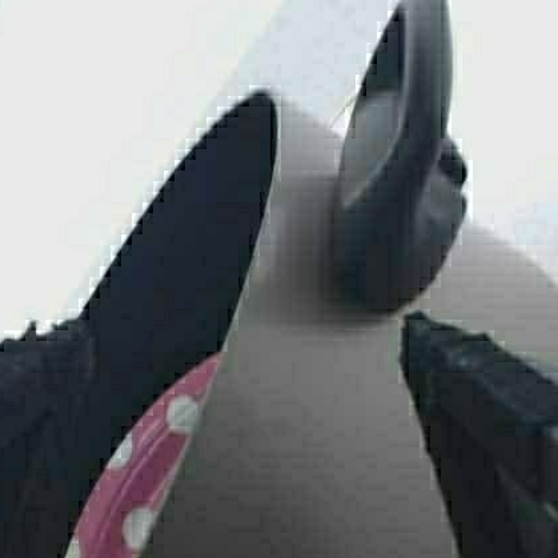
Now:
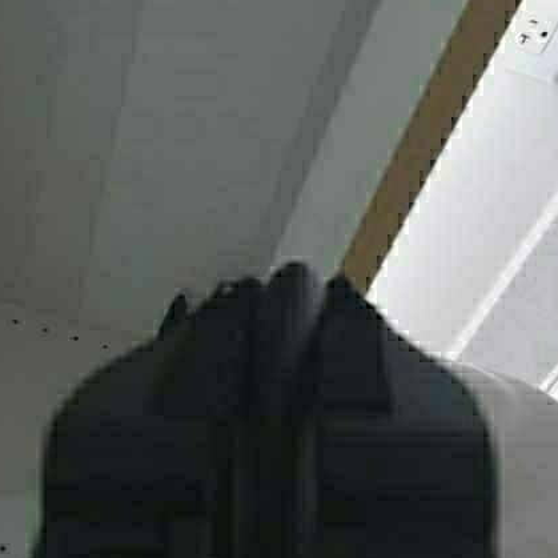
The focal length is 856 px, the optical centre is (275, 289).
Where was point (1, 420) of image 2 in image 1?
out of view
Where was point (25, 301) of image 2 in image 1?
out of view
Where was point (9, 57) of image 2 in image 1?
out of view
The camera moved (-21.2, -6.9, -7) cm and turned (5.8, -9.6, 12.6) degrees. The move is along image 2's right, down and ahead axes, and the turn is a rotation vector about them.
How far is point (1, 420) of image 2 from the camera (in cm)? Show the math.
Same point in image 1: out of view, so can't triangulate
Depth by eye ≈ 81.9 cm
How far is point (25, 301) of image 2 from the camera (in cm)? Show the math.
Same point in image 1: out of view, so can't triangulate
Depth by eye ≈ 91.1 cm
